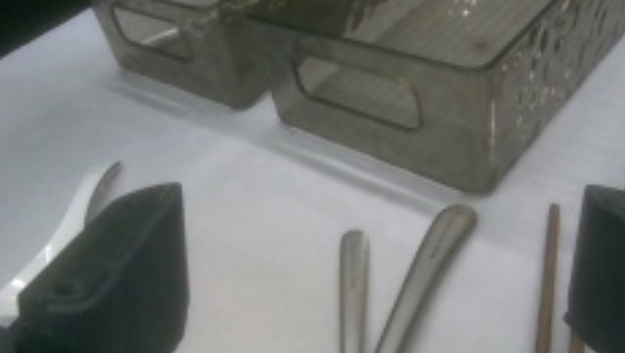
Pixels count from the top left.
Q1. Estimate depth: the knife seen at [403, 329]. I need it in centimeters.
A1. 24.1 centimeters, roughly.

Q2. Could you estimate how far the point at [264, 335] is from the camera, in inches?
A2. I'd estimate 10.3 inches.

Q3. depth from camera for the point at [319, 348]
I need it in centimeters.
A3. The depth is 25.1 centimeters.

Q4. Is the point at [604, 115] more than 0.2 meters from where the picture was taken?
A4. Yep

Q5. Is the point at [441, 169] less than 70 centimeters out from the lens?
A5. Yep

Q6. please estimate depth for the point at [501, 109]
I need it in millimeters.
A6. About 270 millimeters from the camera.

